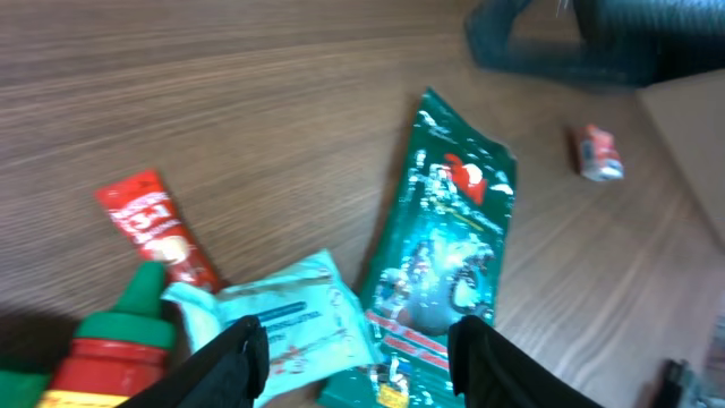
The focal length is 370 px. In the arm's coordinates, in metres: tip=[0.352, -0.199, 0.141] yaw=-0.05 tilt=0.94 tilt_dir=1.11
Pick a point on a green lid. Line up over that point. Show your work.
Green lid: pixel (131, 323)
Going straight down, the gripper lands at: (238, 342)
Gap right in the image ≈ -0.056 m
Gap up in the image ≈ 0.006 m
Image right, in the arm's axes = (cos(yaw), sin(yaw)) = (cos(-0.05), sin(-0.05)) = (0.999, -0.050)
Image up, in the arm's axes = (-sin(yaw), cos(yaw)) = (0.050, 0.999)
Move = gap right * image right + gap up * image up = -0.056 * (0.999, -0.050) + 0.006 * (0.050, 0.999) = (-0.056, 0.009) m
New position = tip + move = (0.352, -0.199) + (-0.056, 0.009) = (0.296, -0.190) m
Distance to move = sqrt((-0.056)^2 + 0.009^2) = 0.057 m
Lined up before moving (within 0.02 m)? 0.057 >= 0.02, so no
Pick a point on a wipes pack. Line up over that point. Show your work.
Wipes pack: pixel (303, 304)
Going straight down, the gripper lands at: (238, 342)
Gap right in the image ≈ 0.025 m
Gap up in the image ≈ 0.020 m
Image right, in the arm's axes = (cos(yaw), sin(yaw)) = (cos(-0.05), sin(-0.05)) = (0.999, -0.050)
Image up, in the arm's axes = (-sin(yaw), cos(yaw)) = (0.050, 0.999)
Move = gap right * image right + gap up * image up = 0.025 * (0.999, -0.050) + 0.020 * (0.050, 0.999) = (0.026, 0.019) m
New position = tip + move = (0.352, -0.199) + (0.026, 0.019) = (0.378, -0.180) m
Distance to move = sqrt(0.026^2 + 0.019^2) = 0.032 m
Lined up before moving (within 0.02 m)? 0.032 >= 0.02, so no
